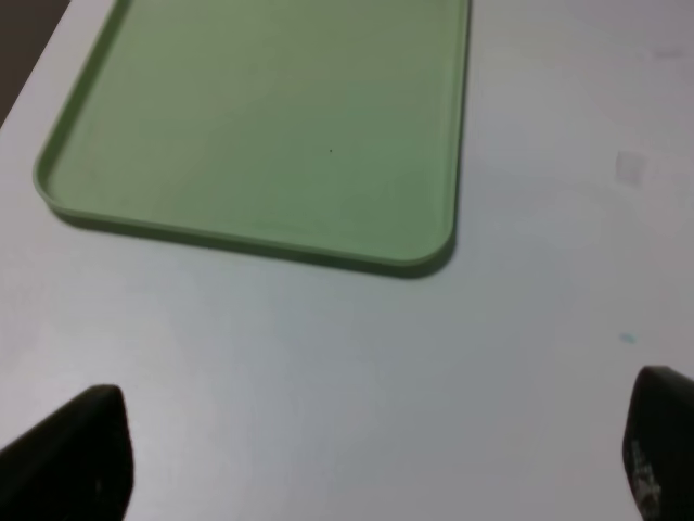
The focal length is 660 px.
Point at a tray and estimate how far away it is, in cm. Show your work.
Location: (272, 121)
Endpoints: (63, 111), (460, 139)
Apparent size = √((460 - 63)² + (139 - 111)²) = 398 px
Physical size ≈ 27.0 cm
Distance from the camera = focal length · physical size / apparent size = 660 · 27.0 / 398 = 44.8 cm
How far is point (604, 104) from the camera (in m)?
0.490
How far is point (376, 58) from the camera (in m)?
0.499
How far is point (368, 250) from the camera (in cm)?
40.8
